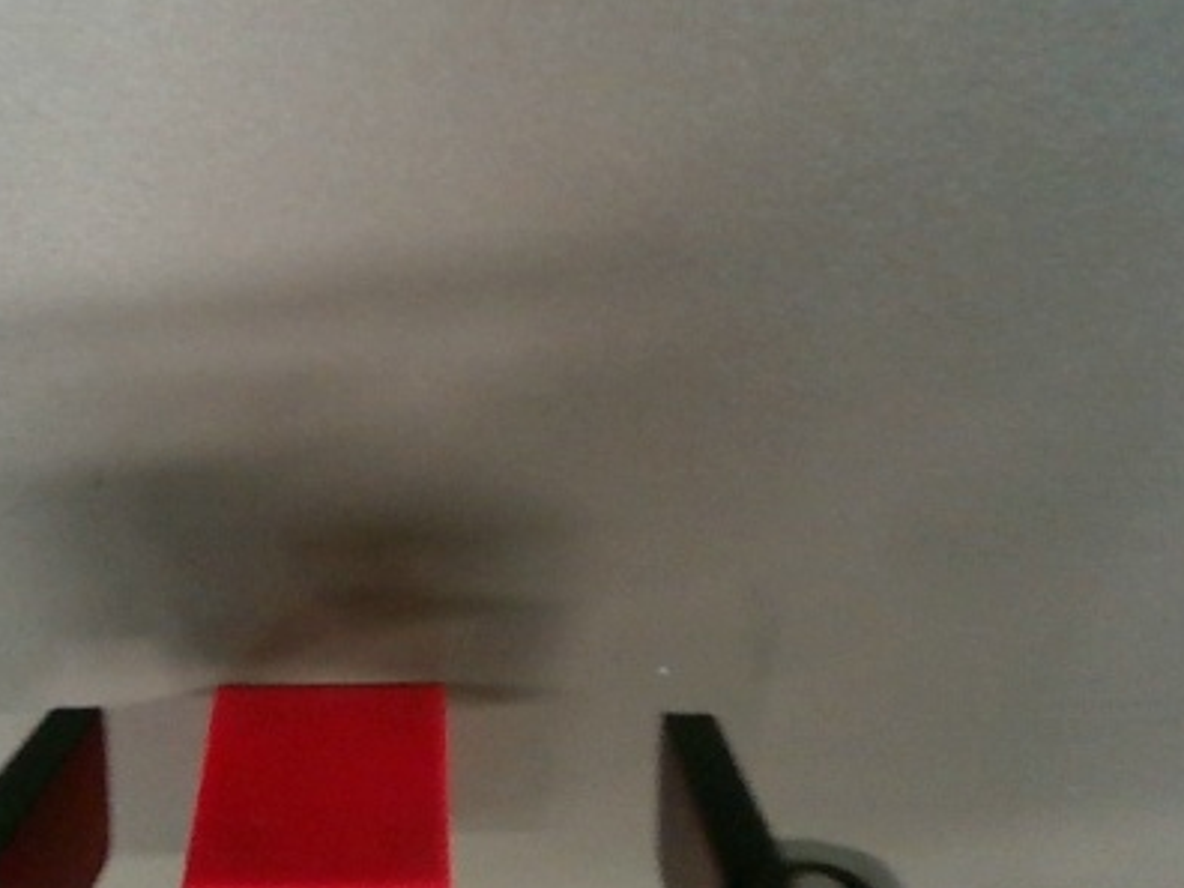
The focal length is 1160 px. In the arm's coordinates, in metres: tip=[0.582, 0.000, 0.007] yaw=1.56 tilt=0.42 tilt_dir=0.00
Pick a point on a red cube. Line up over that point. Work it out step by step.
Red cube: at (321, 862)
Going straight down, the gripper lands at: (382, 803)
Offset right in the image ≈ -0.006 m
Offset up in the image ≈ 0.010 m, after correcting for the viewing angle (in raw pixels, the point is below the landing spot)
Image right, in the arm's axes = (cos(yaw), sin(yaw)) = (cos(1.56), sin(1.56)) = (0.011, 1.000)
Image up, in the arm's axes = (-sin(yaw), cos(yaw)) = (-1.000, 0.011)
Move = offset right · image right + offset up · image up = -0.006 · (0.011, 1.000) + 0.010 · (-1.000, 0.011) = (-0.010, -0.006) m
Goal = tip + move = (0.582, 0.000) + (-0.010, -0.006) = (0.572, -0.006) m
Distance to move = √((-0.010)² + (-0.006)²) = 0.012 m
Lined up before moving (within 0.02 m)? 0.012 < 0.02, so yes
